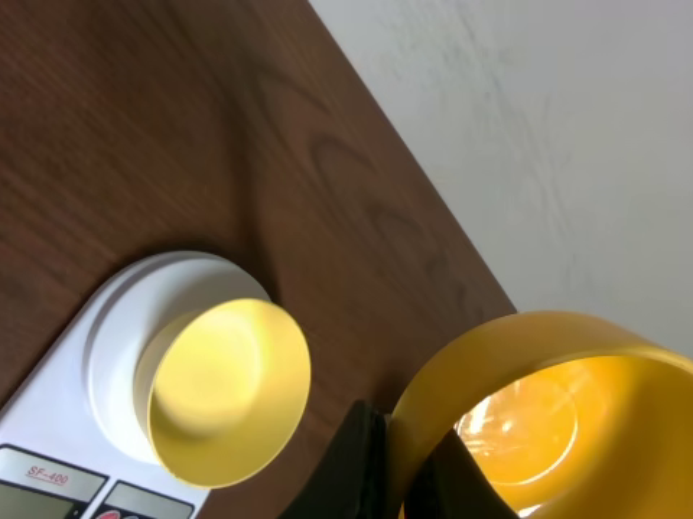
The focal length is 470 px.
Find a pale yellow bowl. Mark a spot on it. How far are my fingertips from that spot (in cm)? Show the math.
Where the fingertips would meet: pixel (389, 425), depth ≈ 9.5 cm
Pale yellow bowl: pixel (221, 382), depth ≈ 33.5 cm
Forward = object depth - fingertip depth = 33.5 - 9.5 = 24.0 cm
Right of the fingertips ≈ -12.3 cm
Down from the fingertips ≈ 5.5 cm
Total distance = sqrt(forward^2 + right^2 + down^2) = sqrt(24.0^2 + (-12.3)^2 + 5.5^2) = 27.5 cm
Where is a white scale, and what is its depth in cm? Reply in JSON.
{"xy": [58, 463], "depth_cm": 27.2}
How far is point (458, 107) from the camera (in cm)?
50.1
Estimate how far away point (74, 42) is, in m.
0.291
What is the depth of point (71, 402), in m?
0.276
